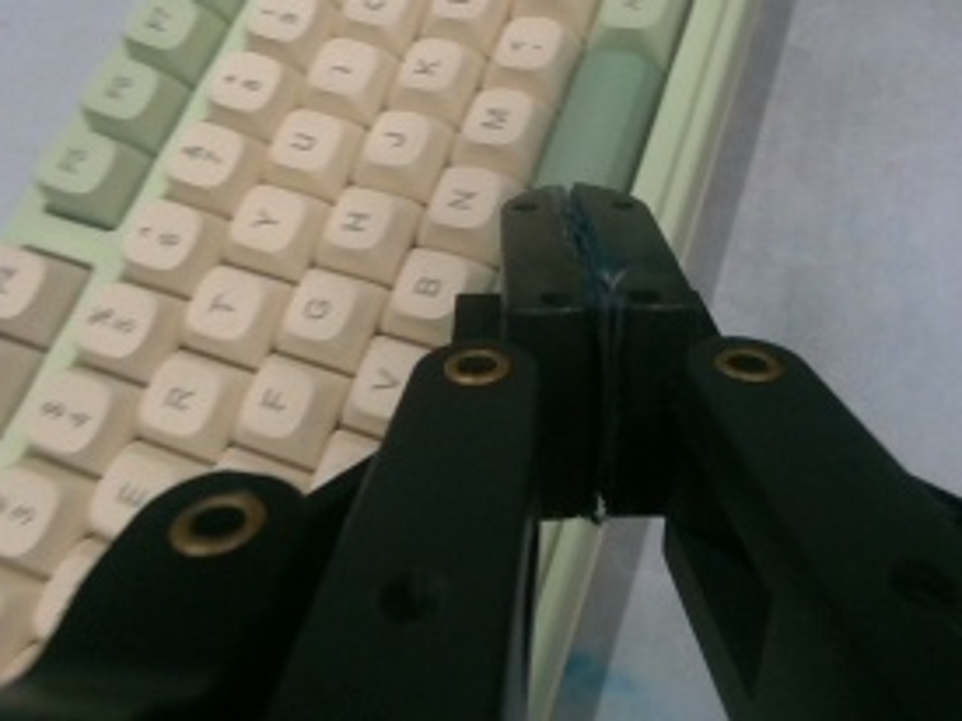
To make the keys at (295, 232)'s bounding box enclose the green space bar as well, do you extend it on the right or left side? Right.
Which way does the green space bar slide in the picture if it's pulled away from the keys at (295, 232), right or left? Right.
